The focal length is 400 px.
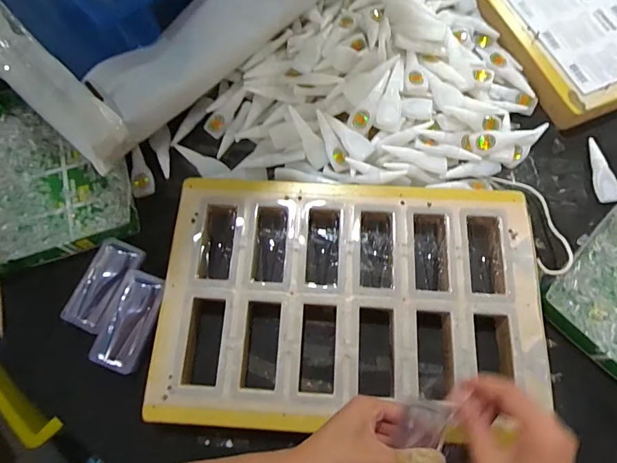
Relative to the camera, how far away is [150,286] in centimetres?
46.2

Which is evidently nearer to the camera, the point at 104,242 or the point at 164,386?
the point at 164,386

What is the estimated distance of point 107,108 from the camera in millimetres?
477

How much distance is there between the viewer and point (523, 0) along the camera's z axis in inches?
22.45

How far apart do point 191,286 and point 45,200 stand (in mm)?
259

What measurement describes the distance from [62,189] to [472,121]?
551 millimetres

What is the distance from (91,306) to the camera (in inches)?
18.33

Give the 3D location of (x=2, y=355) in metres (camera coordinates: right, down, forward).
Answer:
(-0.514, 0.207, 0.666)

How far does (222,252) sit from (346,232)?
0.148 meters

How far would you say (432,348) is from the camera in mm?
463

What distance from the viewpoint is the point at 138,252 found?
496mm

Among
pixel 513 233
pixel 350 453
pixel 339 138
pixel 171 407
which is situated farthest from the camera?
pixel 339 138

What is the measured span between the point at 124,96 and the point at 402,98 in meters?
0.348

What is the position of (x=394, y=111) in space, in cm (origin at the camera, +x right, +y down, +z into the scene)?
(11.0, -15.2, 50.6)

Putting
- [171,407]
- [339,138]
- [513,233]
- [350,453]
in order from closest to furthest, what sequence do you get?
[350,453] < [171,407] < [513,233] < [339,138]

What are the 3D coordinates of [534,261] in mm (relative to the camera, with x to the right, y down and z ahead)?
(257, 34, 451)

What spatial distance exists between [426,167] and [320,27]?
24.6 centimetres

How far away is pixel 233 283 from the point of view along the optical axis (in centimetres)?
45.3

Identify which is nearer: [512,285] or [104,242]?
[512,285]

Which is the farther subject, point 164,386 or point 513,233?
point 513,233

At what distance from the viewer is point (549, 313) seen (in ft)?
1.443

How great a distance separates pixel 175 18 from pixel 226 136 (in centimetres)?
16.0

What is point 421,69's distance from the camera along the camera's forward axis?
0.533 metres
